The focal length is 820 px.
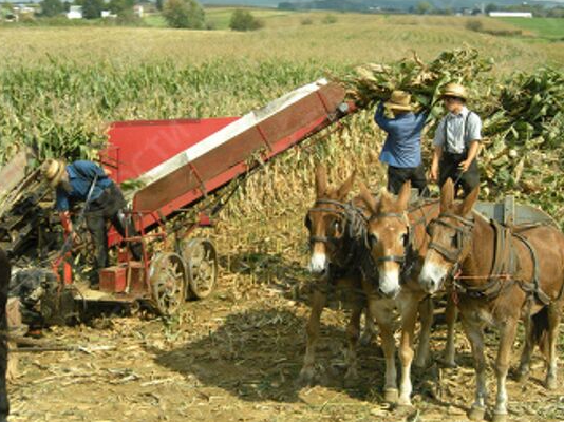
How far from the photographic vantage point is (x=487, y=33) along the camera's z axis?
6472cm

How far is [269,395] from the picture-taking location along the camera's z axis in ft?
25.6

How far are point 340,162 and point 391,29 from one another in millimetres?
42967

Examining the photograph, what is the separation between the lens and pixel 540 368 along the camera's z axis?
8.29 metres

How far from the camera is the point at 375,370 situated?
27.3 ft

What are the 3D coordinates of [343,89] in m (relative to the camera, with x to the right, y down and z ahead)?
(0.79, -1.57, 10.42)

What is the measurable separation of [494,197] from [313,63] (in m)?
15.7

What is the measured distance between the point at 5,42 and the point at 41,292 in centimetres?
2993

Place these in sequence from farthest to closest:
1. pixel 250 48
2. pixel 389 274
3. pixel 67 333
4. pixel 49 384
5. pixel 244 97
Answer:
pixel 250 48
pixel 244 97
pixel 67 333
pixel 49 384
pixel 389 274

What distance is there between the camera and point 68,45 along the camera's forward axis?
36884 millimetres

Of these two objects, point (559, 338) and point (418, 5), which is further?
point (418, 5)

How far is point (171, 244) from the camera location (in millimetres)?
11691

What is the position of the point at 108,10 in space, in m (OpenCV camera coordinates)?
(-16.96, -19.68, 80.24)

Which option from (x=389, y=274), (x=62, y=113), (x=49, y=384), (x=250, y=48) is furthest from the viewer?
(x=250, y=48)

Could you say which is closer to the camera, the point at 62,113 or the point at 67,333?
the point at 67,333

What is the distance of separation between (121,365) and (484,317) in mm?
3894

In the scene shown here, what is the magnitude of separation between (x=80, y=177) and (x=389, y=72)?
4.27 metres

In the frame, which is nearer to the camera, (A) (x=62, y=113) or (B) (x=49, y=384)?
(B) (x=49, y=384)

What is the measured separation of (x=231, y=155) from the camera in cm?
1005

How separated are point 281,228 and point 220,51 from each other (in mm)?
24061

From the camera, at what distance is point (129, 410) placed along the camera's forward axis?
7.53 meters

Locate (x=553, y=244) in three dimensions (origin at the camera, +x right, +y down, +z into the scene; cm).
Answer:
(256, 31, 758)

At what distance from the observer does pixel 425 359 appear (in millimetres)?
8271
